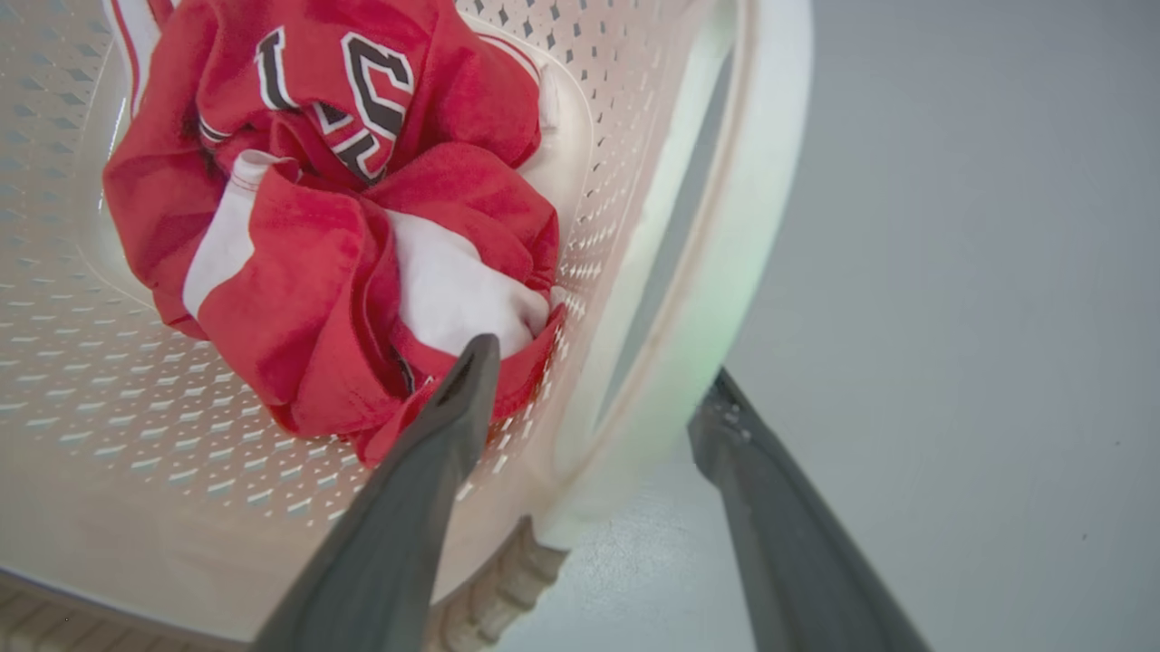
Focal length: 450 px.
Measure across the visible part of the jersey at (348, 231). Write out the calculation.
True size ≈ 18.1 cm
Endpoints: (119, 231), (557, 231)
Size in pixels = 557 − 119 = 438 px
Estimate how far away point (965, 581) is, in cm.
26.6
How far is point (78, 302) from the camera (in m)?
0.204
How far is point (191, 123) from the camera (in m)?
0.167
